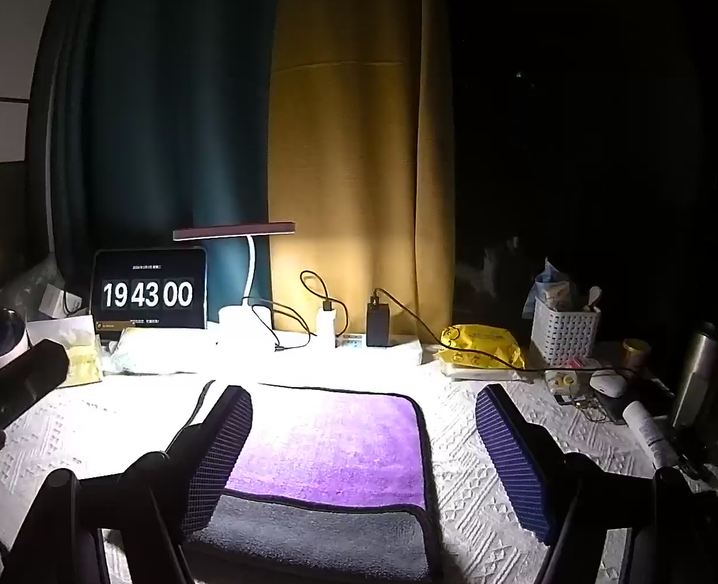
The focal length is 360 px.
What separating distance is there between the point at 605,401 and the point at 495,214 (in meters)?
0.37

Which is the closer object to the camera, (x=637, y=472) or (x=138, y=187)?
(x=637, y=472)

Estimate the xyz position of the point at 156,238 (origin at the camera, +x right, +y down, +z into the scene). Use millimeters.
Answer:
(-415, -109, 650)

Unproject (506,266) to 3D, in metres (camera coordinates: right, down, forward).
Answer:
(0.268, -0.047, 0.616)

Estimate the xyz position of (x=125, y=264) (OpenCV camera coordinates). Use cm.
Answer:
(-45.7, -5.3, 59.5)

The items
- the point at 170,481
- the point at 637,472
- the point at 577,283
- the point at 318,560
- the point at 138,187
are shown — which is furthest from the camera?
the point at 138,187

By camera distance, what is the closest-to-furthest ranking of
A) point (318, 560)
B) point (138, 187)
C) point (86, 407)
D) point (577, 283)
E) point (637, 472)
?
point (318, 560)
point (637, 472)
point (86, 407)
point (577, 283)
point (138, 187)

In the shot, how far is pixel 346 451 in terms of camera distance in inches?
15.01

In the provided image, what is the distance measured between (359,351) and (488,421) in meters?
0.50

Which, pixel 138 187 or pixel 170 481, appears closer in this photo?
pixel 170 481

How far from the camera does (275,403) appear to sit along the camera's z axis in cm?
46.8

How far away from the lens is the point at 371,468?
1.163 ft

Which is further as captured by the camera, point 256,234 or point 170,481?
point 256,234

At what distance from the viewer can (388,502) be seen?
0.31 metres

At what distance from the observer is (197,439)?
8.0 cm

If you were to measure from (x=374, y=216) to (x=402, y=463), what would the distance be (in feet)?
1.26

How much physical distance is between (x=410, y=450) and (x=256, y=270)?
1.422 feet

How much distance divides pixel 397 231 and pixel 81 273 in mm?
686

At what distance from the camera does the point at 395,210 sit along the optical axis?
57.7 cm

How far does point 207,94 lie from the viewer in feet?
1.74

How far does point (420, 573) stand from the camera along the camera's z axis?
0.21 m

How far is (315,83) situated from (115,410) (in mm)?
577

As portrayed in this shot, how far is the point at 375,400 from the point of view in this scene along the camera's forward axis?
1.602 feet
